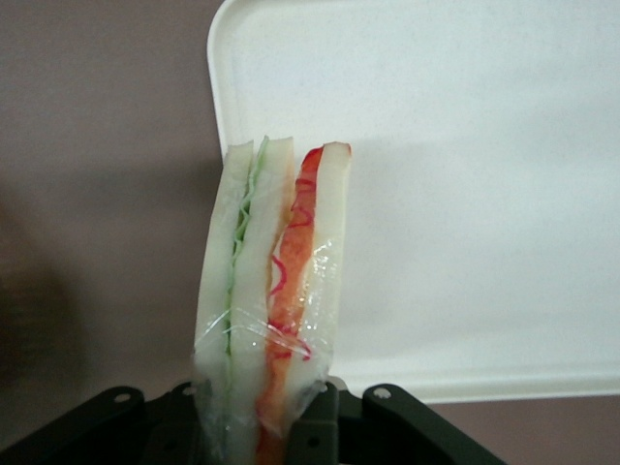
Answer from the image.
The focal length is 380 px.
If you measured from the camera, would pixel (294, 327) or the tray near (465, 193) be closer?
Pixel (294, 327).
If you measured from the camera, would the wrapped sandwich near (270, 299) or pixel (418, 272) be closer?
The wrapped sandwich near (270, 299).
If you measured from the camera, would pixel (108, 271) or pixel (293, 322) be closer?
Pixel (293, 322).
